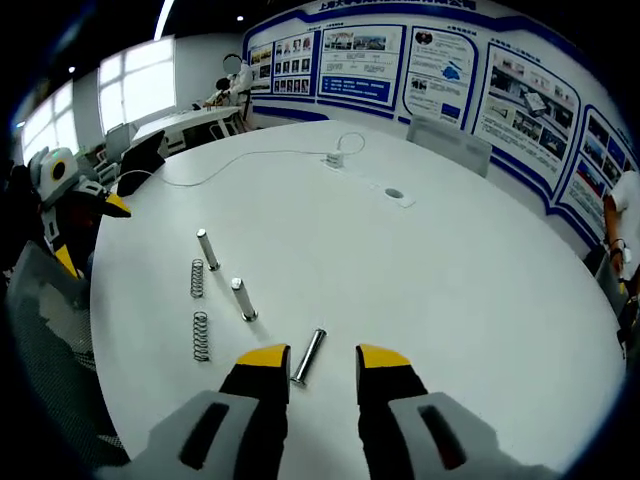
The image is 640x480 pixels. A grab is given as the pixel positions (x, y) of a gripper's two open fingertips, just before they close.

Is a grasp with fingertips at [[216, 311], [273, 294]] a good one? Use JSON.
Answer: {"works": true}

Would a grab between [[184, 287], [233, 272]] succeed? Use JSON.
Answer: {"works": false, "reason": "misses"}

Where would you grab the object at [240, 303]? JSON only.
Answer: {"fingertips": [[225, 314], [262, 289]]}

